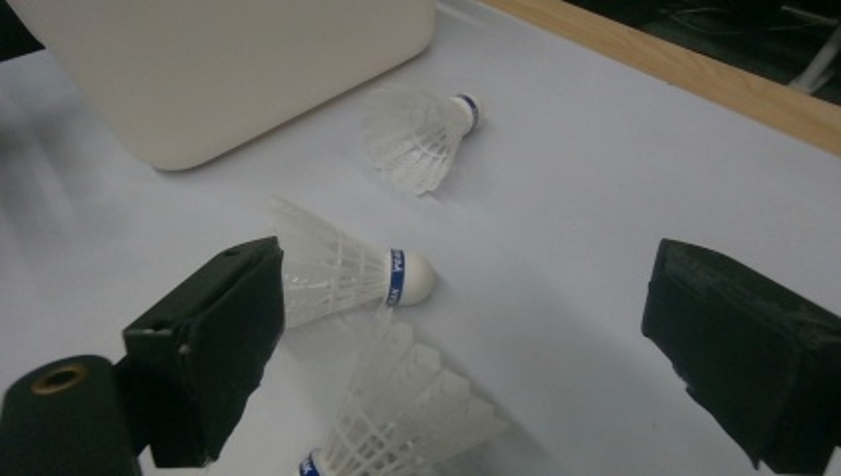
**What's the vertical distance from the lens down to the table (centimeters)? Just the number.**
18.8

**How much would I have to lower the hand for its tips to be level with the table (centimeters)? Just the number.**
9.5

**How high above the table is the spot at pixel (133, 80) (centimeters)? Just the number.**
7.0

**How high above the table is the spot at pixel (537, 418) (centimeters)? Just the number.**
0.0

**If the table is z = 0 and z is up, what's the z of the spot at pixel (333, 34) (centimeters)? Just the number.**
5.3

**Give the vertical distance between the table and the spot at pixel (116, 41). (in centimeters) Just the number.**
9.0

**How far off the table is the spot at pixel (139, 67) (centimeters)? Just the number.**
7.5

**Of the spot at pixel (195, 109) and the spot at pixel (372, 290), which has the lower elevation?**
spot at pixel (372, 290)

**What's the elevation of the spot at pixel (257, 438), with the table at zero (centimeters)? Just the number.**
0.0

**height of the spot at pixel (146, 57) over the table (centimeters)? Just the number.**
7.9

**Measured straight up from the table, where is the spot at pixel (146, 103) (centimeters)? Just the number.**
5.6

